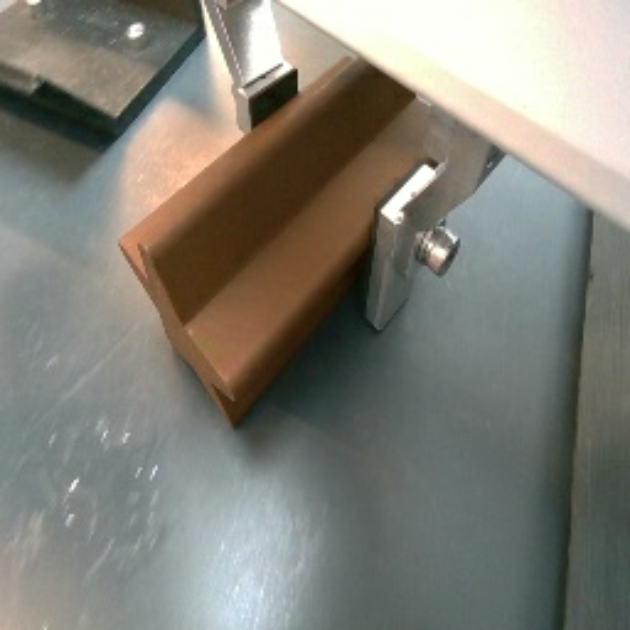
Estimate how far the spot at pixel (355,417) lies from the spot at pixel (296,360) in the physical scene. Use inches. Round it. 1 in
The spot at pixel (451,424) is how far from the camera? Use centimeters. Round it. 12 cm
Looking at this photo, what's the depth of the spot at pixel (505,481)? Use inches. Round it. 4 in
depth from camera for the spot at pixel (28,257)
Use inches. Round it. 6 in
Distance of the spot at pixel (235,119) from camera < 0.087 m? no
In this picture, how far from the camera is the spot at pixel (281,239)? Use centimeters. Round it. 11 cm
